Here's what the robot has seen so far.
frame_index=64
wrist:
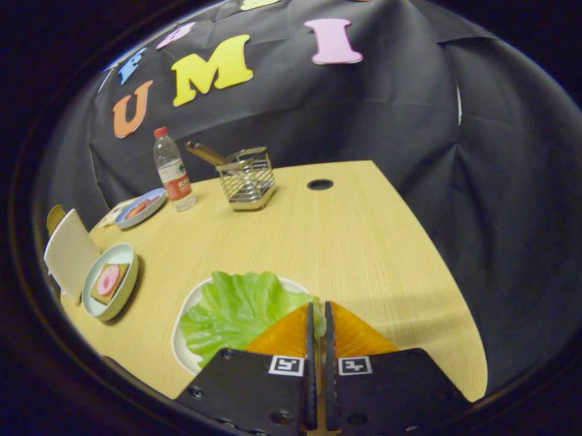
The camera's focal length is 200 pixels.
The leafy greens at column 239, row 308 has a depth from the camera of 159 mm.
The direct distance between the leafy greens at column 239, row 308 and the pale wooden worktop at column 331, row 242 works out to 143 mm.
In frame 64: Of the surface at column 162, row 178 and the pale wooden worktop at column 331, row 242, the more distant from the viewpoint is the surface at column 162, row 178.
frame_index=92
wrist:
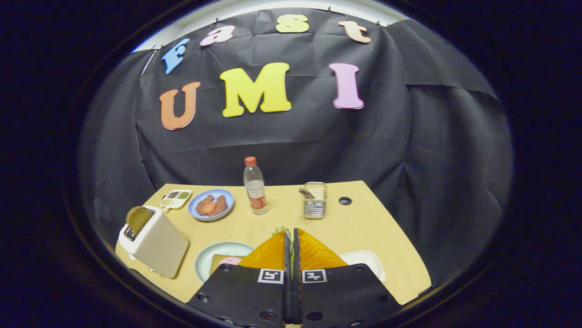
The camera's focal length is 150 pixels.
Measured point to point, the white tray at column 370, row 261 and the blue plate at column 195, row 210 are 636 mm apart.
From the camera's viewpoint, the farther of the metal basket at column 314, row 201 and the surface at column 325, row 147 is the surface at column 325, row 147.
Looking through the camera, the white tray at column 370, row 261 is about 250 mm away.
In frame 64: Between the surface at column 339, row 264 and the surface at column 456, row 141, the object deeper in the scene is the surface at column 456, row 141.
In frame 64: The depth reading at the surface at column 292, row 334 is 96 mm.
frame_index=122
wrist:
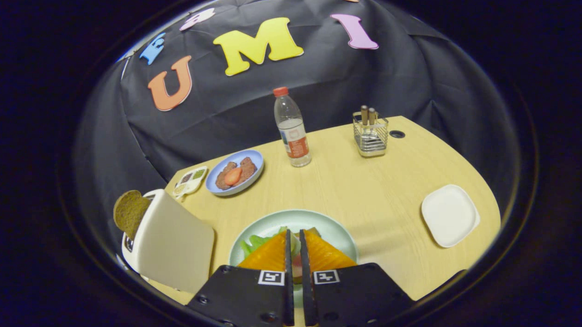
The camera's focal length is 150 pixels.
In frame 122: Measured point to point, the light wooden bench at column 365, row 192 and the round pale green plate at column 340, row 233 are 125 mm apart.
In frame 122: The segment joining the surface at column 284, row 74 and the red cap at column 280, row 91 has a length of 348 mm.
